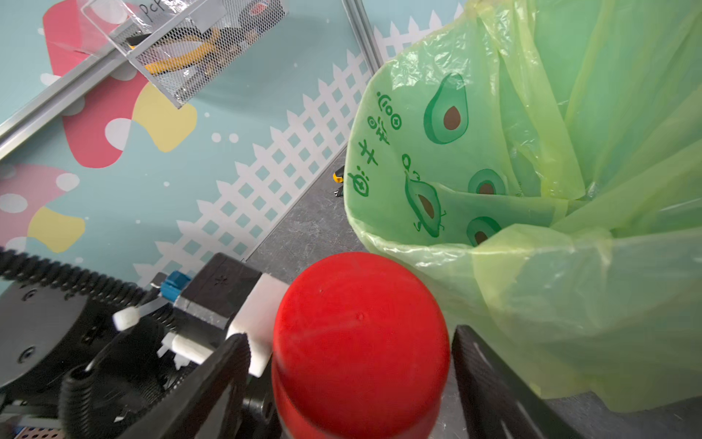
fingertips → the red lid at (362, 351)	17 mm.
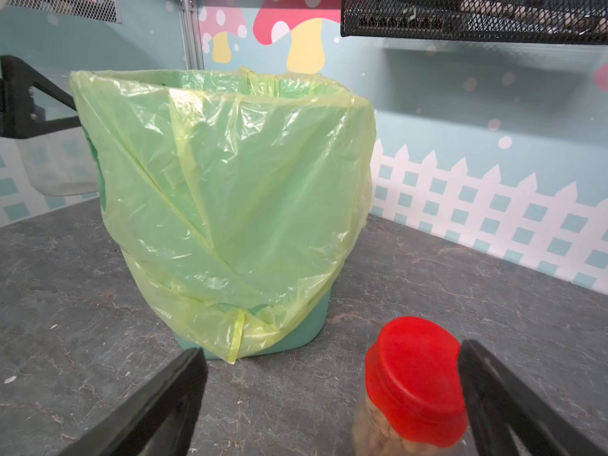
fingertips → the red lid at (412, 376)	93 mm.
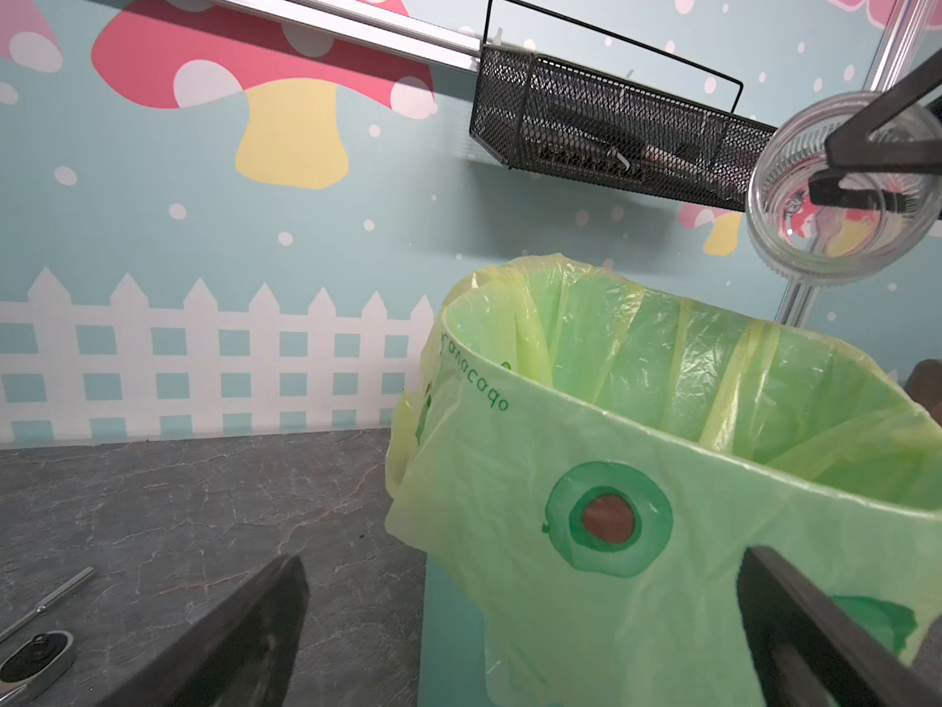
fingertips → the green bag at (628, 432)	55 mm.
